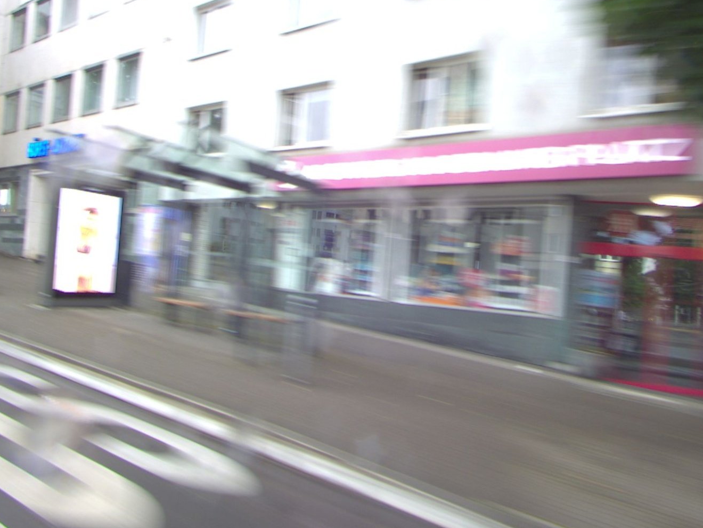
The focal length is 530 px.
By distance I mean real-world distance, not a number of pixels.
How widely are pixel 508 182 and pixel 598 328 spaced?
121 inches

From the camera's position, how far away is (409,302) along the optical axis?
35.0 ft

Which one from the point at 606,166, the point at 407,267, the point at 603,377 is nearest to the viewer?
the point at 606,166

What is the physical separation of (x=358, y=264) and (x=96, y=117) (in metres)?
10.5

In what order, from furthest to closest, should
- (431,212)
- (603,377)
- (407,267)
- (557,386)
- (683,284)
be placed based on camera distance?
(683,284)
(431,212)
(407,267)
(603,377)
(557,386)

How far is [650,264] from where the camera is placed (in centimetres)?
1272

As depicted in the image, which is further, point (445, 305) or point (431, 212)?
point (431, 212)

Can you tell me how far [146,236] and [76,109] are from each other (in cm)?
1051

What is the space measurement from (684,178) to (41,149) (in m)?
19.2

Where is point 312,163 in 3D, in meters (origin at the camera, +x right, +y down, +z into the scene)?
(-0.83, -2.06, 11.21)

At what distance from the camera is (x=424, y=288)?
10634 mm

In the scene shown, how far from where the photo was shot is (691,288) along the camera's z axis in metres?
14.2

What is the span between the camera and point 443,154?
945 centimetres

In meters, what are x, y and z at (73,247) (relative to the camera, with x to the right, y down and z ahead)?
(-4.73, -0.28, 8.95)

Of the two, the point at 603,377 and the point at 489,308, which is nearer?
the point at 603,377

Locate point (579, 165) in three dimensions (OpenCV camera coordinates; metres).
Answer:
(3.51, -1.46, 8.09)

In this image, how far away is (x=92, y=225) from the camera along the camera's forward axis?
30.2ft

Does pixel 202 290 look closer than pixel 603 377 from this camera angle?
No

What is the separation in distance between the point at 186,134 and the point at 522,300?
973 centimetres

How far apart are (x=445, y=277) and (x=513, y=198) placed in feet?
6.44

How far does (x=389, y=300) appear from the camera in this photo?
11.0 m

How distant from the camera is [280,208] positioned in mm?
12913

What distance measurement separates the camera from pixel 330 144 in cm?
1119
